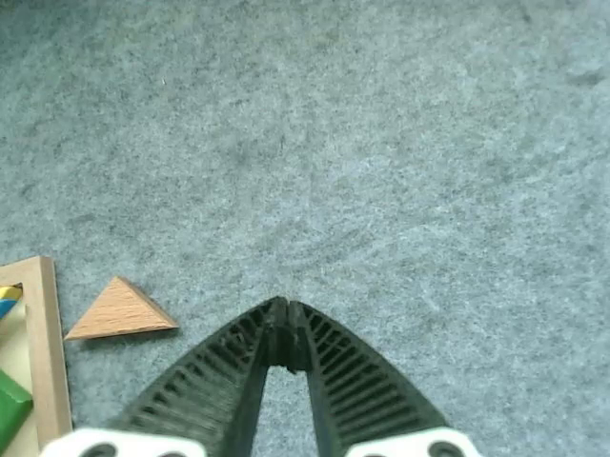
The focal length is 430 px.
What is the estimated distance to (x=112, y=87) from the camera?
21.9 centimetres

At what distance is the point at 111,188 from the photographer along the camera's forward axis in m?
0.205

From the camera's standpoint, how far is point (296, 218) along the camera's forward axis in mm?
189

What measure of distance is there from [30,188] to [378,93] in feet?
0.572

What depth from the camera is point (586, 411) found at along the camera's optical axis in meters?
0.157

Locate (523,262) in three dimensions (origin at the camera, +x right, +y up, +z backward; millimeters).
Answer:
(83, -13, -172)

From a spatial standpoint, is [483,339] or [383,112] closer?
[483,339]

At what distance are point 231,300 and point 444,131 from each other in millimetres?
118

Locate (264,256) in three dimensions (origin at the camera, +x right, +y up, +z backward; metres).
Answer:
(-0.022, -0.012, -0.187)

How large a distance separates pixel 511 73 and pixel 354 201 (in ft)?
0.295

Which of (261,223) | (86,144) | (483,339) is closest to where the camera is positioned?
(483,339)

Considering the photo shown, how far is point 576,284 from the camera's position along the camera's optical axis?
0.168 metres

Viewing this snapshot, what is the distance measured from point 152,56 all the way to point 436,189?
0.157 m

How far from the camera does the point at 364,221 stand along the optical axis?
185mm

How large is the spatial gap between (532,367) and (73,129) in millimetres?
233

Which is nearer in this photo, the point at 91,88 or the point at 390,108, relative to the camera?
the point at 390,108

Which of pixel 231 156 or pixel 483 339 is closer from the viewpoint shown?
pixel 483 339

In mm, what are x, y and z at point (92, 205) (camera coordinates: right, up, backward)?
(-106, 11, -204)

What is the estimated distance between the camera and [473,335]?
0.168 m

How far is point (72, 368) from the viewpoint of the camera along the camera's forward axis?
0.187m

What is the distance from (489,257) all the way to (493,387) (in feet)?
0.163

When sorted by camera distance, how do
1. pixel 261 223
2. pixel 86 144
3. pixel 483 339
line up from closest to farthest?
pixel 483 339
pixel 261 223
pixel 86 144

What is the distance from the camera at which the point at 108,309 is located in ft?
0.591
